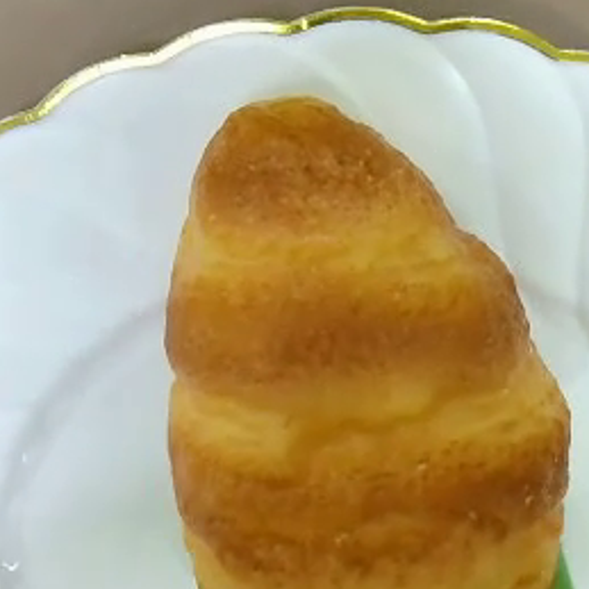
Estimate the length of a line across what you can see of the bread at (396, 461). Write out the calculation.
Actual size ≈ 5.5 cm
Endpoints: (174, 467), (567, 458)
Size in pixels = √((567 - 174)² + (467 - 458)²) = 393 px
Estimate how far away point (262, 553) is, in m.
0.11
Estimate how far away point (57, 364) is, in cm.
13.3
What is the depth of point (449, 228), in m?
0.11
